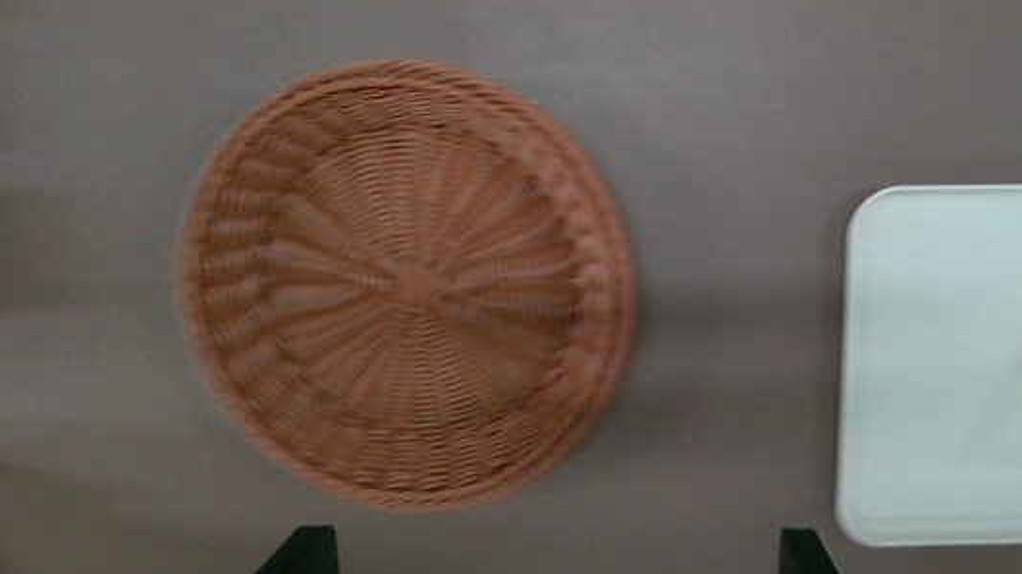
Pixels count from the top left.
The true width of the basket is 288 mm.
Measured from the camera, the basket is 516 mm away.
